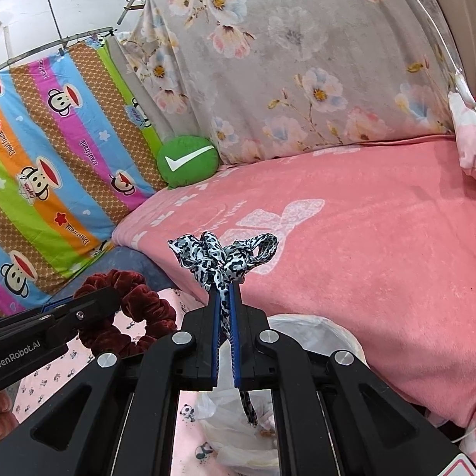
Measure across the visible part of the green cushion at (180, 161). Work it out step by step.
Real span ≈ 34.3 cm
Endpoints: (158, 168), (217, 151)
Span in the image = √((217 - 158)² + (168 - 151)²) = 61 px
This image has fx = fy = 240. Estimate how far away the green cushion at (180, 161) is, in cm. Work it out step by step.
Distance = focal length × real span / span in the image = 240 × 34.3 / 61 = 135.0 cm
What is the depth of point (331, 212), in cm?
49.5
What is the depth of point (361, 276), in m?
0.324
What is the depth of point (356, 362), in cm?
6.0
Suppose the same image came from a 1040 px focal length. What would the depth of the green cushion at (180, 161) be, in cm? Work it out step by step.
Distance = focal length × real span / span in the image = 1040 × 34.3 / 61 = 584.8 cm
